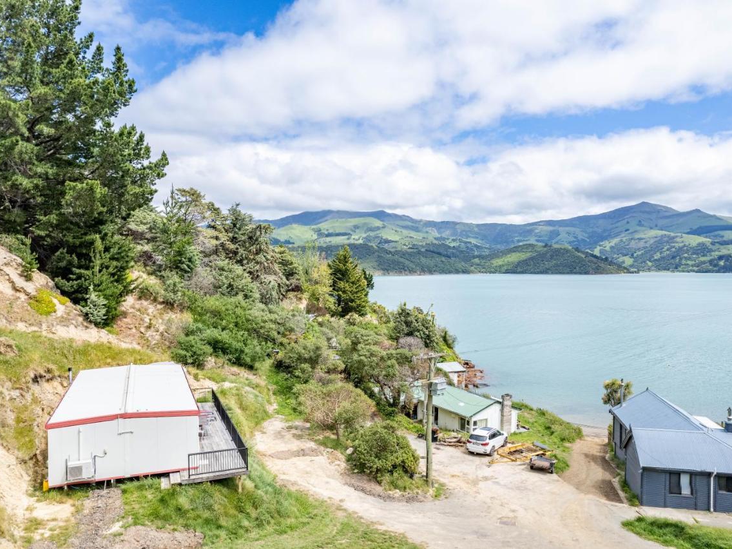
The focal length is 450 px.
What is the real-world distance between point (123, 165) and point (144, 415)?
1651 centimetres

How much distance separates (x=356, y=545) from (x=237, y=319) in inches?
872

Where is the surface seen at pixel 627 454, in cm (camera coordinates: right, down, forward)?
(1398, 964, 2402)

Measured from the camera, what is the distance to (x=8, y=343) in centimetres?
1660

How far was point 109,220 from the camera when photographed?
25477 mm

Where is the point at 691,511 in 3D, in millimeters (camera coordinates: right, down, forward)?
(14518, 10588, 20004)

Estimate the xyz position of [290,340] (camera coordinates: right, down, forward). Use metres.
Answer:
(-6.04, 5.33, 36.20)

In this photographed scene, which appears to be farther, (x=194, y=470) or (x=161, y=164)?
(x=161, y=164)

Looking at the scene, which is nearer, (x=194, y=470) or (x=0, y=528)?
(x=0, y=528)

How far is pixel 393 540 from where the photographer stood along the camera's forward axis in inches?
556

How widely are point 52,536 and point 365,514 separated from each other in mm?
9711

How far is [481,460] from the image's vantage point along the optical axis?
26.6 meters

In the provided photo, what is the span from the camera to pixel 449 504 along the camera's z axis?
751 inches

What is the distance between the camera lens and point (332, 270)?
55976 mm

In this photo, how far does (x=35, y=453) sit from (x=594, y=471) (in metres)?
26.6

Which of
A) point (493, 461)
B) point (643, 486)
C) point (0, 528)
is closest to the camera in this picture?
point (0, 528)

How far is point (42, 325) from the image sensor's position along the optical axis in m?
20.1

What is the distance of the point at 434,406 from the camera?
3330 cm

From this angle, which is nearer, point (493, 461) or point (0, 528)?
point (0, 528)

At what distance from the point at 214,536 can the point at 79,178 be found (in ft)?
67.8

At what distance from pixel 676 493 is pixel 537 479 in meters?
6.10

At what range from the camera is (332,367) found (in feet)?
106

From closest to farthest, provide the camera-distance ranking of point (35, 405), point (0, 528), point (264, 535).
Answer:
point (0, 528)
point (264, 535)
point (35, 405)
